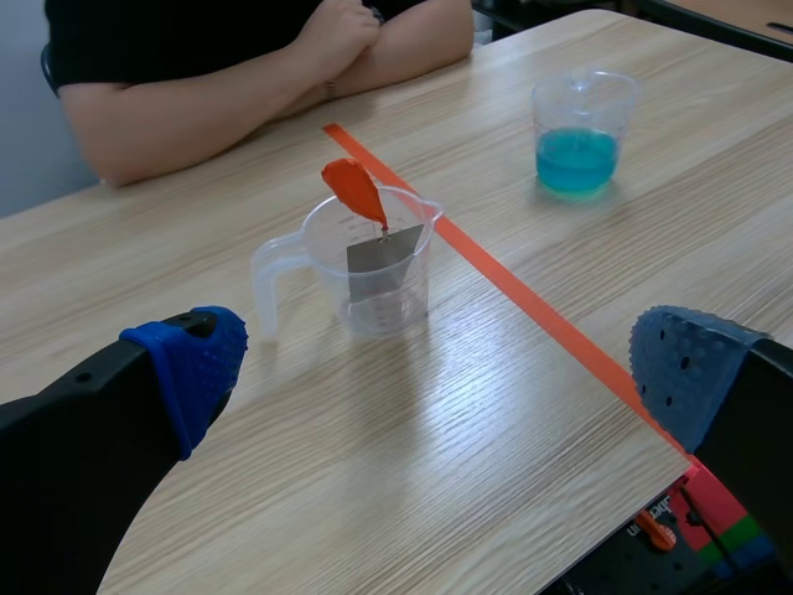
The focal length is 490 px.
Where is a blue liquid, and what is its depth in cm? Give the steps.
Pixel: (576, 158)
Edge pixels: (537, 159), (617, 159)
Span in the image = 617 - 537 = 80 px
True span ~ 7.3 cm
Distance = focal length * true span / span in the image = 490 * 7.3 / 80 = 44.7 cm
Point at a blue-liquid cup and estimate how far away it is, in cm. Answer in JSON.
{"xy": [582, 114], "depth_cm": 41.6}
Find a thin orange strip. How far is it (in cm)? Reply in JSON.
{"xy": [592, 358], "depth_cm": 35.0}
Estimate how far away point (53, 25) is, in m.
0.500
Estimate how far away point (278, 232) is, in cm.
48.2
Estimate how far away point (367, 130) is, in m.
0.601
